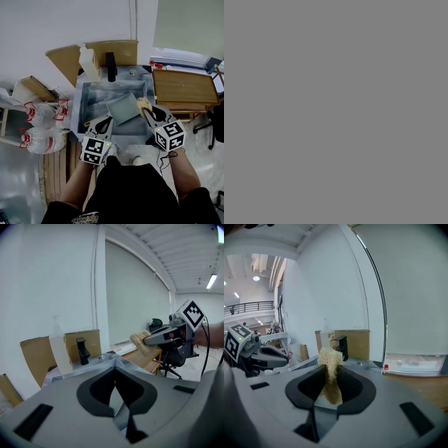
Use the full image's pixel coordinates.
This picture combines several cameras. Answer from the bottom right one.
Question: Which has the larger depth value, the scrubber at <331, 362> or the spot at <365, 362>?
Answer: spot at <365, 362>

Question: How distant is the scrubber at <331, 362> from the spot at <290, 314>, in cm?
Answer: 166.1

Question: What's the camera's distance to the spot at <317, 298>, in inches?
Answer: 26.7

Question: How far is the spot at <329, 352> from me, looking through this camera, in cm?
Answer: 10.8

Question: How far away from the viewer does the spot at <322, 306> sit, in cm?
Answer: 65.6

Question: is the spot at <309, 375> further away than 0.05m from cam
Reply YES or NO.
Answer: YES

